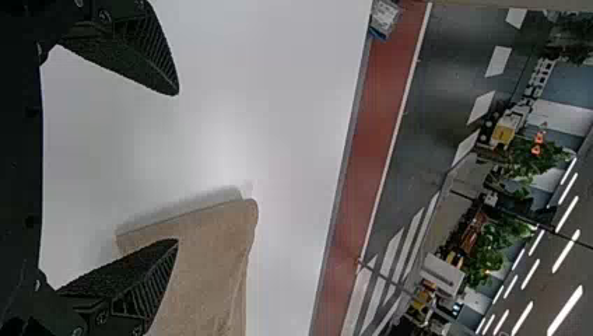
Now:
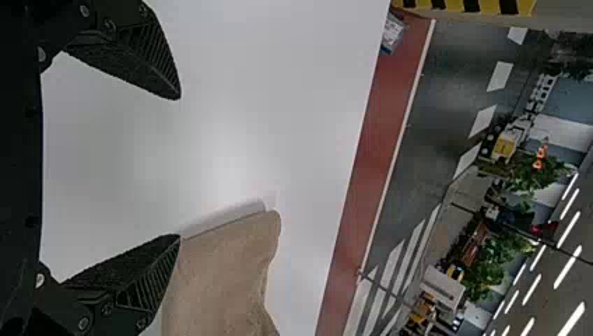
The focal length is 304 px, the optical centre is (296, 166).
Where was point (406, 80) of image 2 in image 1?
[402, 66]
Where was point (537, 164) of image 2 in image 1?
[536, 149]
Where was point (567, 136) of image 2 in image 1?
[565, 121]
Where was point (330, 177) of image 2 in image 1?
[319, 162]
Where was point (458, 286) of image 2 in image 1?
[457, 272]
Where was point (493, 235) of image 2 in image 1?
[491, 222]
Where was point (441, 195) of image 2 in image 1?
[439, 183]
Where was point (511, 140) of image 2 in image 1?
[509, 126]
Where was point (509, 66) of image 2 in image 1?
[508, 51]
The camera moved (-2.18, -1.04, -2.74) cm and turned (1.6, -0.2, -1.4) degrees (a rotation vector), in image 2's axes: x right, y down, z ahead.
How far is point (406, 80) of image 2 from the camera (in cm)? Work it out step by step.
Same point in image 1: (402, 66)
Lens distortion: small
Without the rotation = (402, 66) rotated by (-1.6, 0.2, 1.4) degrees = (405, 78)
Parallax in y = 78 - 80 = -2 px, too small to triangulate
Depth ≈ 274.5 cm
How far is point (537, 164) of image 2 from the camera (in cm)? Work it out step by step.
Same point in image 1: (536, 149)
Lens distortion: small
Without the rotation = (536, 149) rotated by (-1.6, 0.2, 1.4) degrees = (538, 163)
Parallax in x = 538 - 537 = 1 px, too small to triangulate
Depth ≈ 745.1 cm
